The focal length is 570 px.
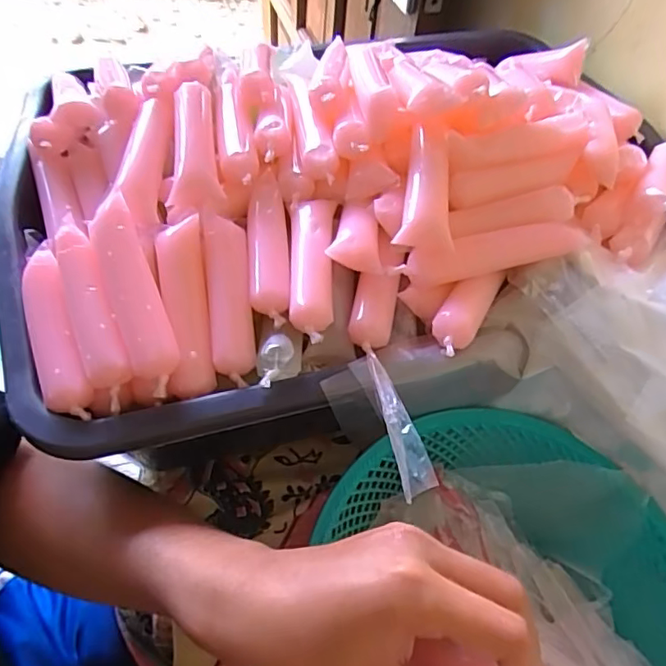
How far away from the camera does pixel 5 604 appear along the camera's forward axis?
0.45 m

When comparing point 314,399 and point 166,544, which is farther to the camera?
point 314,399

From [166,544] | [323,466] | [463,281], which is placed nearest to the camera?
[166,544]

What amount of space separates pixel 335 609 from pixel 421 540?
45 millimetres

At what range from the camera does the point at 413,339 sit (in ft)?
1.14

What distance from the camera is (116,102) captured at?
0.40m

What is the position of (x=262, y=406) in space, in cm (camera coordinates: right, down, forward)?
(-3.9, 4.1, 31.4)

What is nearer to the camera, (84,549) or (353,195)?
(84,549)

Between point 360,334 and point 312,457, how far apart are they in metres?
0.15

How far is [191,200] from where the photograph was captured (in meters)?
0.36

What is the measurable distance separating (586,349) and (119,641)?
0.42 m

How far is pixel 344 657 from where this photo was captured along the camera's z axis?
21.5cm

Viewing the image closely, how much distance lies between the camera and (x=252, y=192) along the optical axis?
37.7 centimetres

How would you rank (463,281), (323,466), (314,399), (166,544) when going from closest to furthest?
(166,544) → (314,399) → (463,281) → (323,466)

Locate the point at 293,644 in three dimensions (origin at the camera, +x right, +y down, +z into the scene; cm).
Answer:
(-1.6, 12.2, 22.1)

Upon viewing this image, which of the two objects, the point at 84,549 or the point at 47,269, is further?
the point at 47,269

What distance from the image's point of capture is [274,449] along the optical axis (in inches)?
17.67

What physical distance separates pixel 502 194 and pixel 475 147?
3.6cm

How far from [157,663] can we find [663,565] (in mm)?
371

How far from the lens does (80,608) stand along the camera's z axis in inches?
18.01

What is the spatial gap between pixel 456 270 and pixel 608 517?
18.4 centimetres

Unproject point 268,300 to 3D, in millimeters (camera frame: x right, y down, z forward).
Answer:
(-38, -19, 338)

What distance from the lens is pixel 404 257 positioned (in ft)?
1.14
